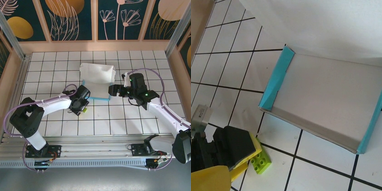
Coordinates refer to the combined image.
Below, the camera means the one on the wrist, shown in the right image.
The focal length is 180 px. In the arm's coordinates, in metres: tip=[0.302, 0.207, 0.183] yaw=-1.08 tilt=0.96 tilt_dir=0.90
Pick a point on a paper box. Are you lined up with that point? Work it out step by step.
Paper box: at (332, 96)
Spot straight below the gripper: (375, 176)
Offset right in the picture ≈ -0.046 m
Offset up in the picture ≈ 0.123 m
Picture right, in the arm's axes = (cos(yaw), sin(yaw)) = (cos(-1.08), sin(-1.08)) = (0.471, -0.882)
Picture up, in the arm's axes = (-sin(yaw), cos(yaw)) = (0.882, 0.471)
Move = offset right × picture right + offset up × picture up = -0.046 × (0.471, -0.882) + 0.123 × (0.882, 0.471) = (0.087, 0.099) m
New position = tip + move = (0.302, 0.207) + (0.087, 0.099) = (0.389, 0.306) m
Distance to move = √(0.087² + 0.099²) = 0.132 m
Lined up (within 0.02 m)? 0.132 ≥ 0.02, so no
